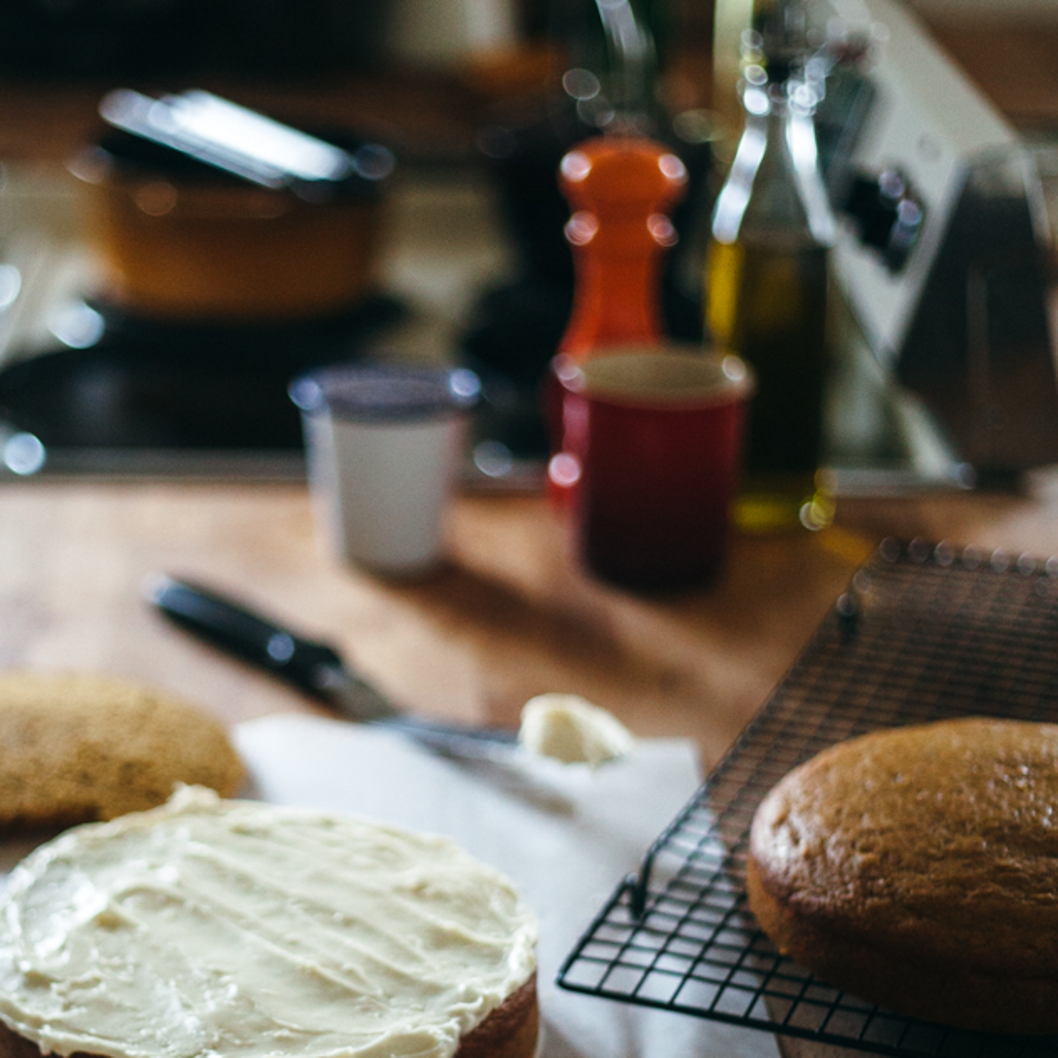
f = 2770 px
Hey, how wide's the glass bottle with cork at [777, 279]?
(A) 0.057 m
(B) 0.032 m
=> A
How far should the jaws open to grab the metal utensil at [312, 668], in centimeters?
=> 2.4 cm
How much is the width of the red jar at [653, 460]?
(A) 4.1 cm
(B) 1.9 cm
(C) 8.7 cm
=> C
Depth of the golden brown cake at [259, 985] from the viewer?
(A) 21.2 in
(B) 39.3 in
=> B
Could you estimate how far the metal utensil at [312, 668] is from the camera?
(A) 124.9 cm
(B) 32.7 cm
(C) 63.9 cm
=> A
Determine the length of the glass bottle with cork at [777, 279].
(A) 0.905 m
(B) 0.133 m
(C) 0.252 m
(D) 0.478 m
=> C
